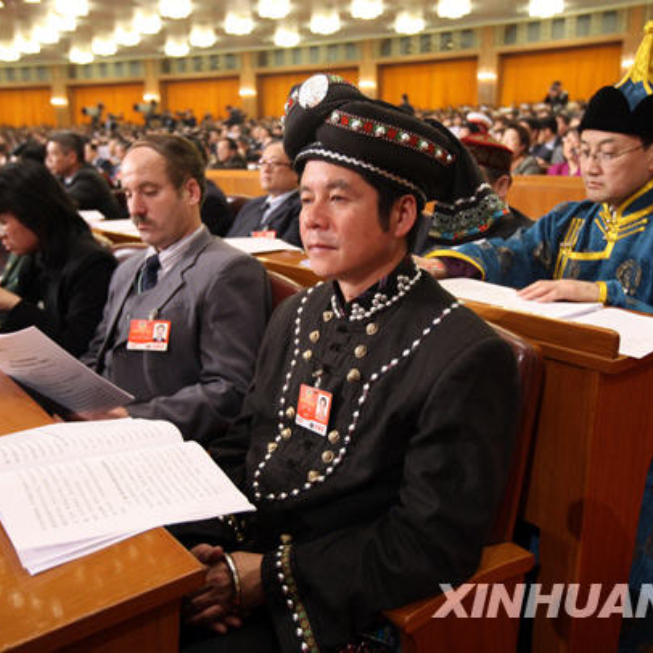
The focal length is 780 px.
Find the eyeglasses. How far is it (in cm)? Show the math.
Location: (605, 155)
Edges: (579, 158), (644, 148)
Size in pixels = sqrt((644 - 579)^2 + (158 - 148)^2) = 66 px
Actual size: about 15.6 cm
Distance = focal length * actual size / size in pixels = 780 * 15.6 / 66 = 184.4 cm
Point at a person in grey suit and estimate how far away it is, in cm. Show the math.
Location: (180, 303)
Edges: (164, 135), (190, 438)
Size in pixels = sqrt((190 - 164)^2 + (438 - 135)^2) = 304 px
Actual size: about 69.3 cm
Distance = focal length * actual size / size in pixels = 780 * 69.3 / 304 = 177.8 cm
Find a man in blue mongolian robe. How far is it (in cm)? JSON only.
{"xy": [637, 275], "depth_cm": 184.6}
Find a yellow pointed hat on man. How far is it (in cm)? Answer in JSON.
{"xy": [636, 100], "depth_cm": 183.5}
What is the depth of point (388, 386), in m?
1.26
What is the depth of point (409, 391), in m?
1.22
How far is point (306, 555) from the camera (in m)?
1.22
